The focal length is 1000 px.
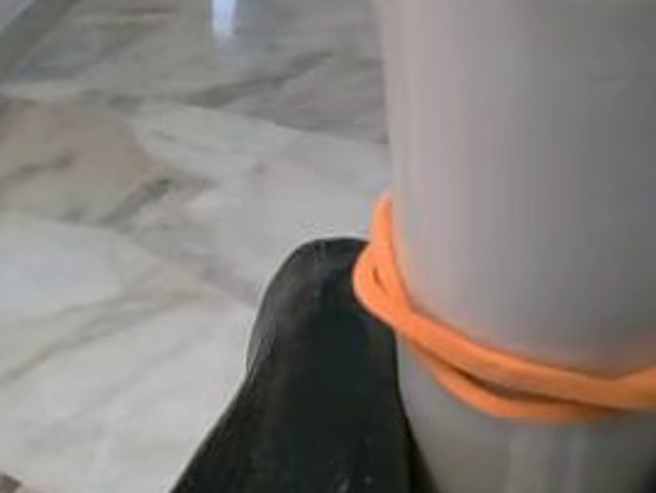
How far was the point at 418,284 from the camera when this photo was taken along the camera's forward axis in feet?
0.204

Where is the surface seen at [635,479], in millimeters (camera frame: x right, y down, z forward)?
(22, 16, 68)

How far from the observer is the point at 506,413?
0.061 m

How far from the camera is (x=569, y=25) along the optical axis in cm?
6.9

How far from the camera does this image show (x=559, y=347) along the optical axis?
5.9cm

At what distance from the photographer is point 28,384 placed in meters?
1.241

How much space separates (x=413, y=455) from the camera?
0.070 metres

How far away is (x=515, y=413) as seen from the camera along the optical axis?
2.41 inches

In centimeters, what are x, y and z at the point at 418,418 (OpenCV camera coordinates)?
(0.6, 1.2, 6.8)

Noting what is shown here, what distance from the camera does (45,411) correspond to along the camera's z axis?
3.932ft

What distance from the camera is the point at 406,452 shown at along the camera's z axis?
68 millimetres
